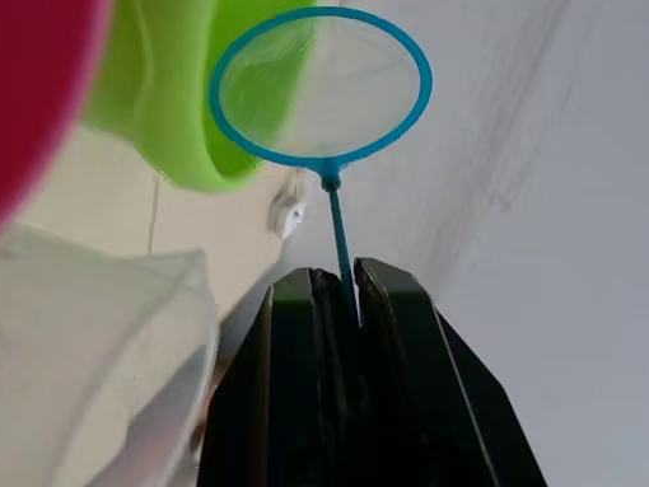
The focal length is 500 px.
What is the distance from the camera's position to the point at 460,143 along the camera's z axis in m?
0.65

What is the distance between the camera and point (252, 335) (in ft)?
0.23

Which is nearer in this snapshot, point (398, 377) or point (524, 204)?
point (398, 377)

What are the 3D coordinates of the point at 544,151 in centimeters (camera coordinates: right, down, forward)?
(27.1, -11.3, 62.6)

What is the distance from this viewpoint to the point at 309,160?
0.502 feet

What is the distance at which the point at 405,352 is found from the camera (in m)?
0.06

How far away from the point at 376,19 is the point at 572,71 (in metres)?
0.49

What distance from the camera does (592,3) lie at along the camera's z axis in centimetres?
55.3

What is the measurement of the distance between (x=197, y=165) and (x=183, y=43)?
0.134 ft

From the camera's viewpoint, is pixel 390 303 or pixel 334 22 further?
pixel 334 22

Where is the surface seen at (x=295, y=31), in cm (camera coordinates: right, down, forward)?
(-1.0, -7.4, 17.2)

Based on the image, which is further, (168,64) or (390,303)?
(168,64)

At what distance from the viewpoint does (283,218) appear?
58.0cm

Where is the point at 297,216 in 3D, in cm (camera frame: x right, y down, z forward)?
(-3.4, -3.3, 61.0)

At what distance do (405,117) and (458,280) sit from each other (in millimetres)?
589

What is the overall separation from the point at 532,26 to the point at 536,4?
2.3 cm

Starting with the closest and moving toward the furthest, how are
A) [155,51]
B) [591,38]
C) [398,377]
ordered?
[398,377] < [155,51] < [591,38]

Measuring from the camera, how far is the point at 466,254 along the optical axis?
2.316 feet

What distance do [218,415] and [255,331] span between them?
0.045ft

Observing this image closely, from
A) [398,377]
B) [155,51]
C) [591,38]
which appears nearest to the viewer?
[398,377]

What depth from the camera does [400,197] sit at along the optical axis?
70.0 centimetres

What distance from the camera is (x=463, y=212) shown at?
2.246 feet
